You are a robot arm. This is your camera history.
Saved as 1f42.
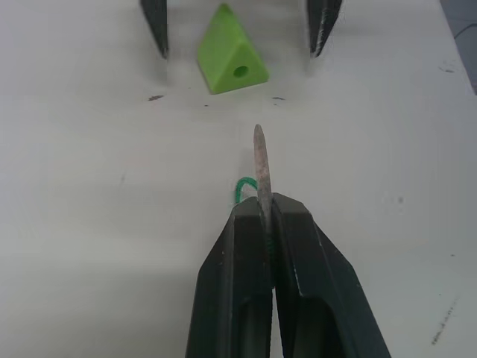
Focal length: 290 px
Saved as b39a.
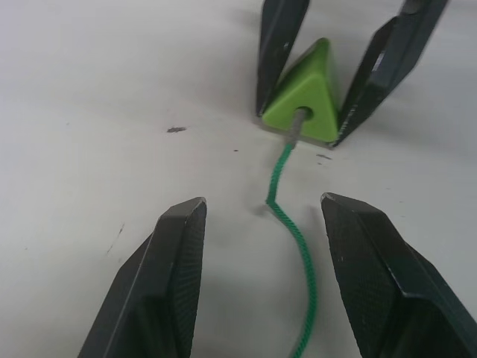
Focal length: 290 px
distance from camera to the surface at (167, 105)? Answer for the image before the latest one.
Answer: The camera is 14.2 centimeters from the surface at (167, 105).
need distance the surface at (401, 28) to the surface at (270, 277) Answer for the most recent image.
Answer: About 9.5 centimeters, straight-line.
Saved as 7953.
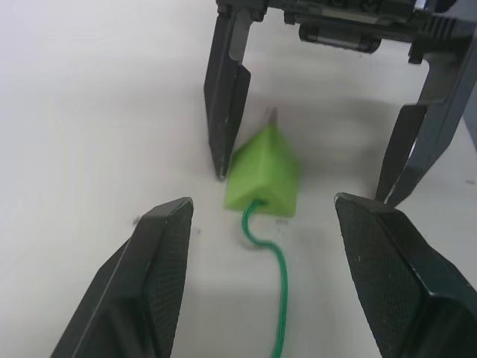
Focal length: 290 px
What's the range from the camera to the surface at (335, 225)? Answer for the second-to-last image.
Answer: 8.4 centimeters from the camera.
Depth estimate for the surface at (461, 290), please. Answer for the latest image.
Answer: About 5.6 centimeters from the camera.
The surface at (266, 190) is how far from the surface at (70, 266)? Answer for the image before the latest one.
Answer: I get 7.0 centimeters.
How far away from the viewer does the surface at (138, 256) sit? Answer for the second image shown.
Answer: It's roughly 6.5 centimeters from the lens.
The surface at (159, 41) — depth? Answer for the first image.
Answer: Looks like 13.7 centimeters.
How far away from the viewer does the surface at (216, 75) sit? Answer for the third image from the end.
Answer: Roughly 14.4 centimeters.
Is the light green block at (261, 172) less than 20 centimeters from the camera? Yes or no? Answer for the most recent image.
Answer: Yes
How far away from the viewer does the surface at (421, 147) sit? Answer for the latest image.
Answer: Looks like 10.8 centimeters.
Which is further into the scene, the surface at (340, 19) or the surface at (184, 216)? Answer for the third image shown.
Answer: The surface at (340, 19), by depth.
